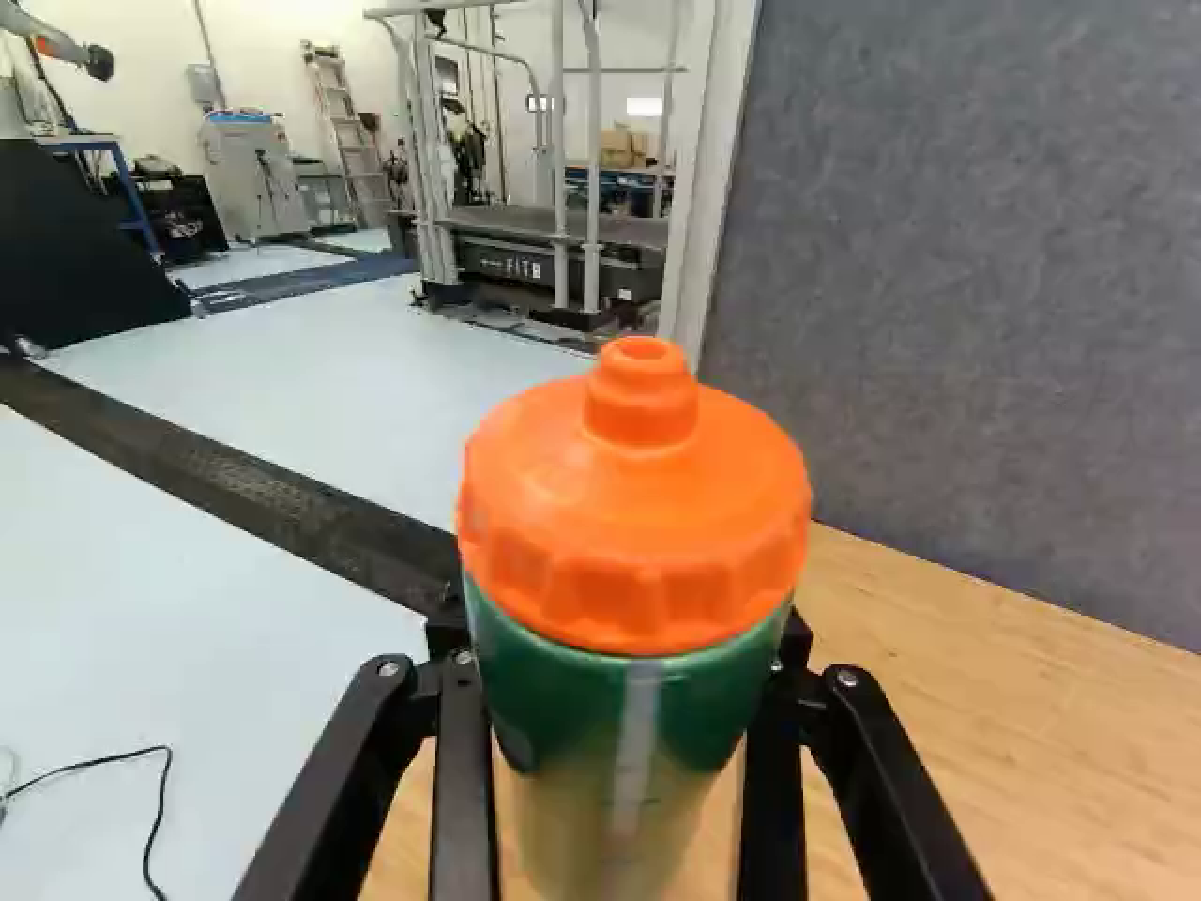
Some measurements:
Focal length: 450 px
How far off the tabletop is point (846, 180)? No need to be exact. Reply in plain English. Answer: Its height is 30 cm.
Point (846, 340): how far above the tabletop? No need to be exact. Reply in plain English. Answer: Its height is 18 cm.
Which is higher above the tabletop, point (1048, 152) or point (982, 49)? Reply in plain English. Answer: It's point (982, 49).
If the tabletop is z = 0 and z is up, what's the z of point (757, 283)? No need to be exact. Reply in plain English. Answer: Its height is 21 cm.
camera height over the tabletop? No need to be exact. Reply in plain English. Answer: It's 29 cm up.
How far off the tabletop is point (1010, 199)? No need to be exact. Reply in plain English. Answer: It's 29 cm up.
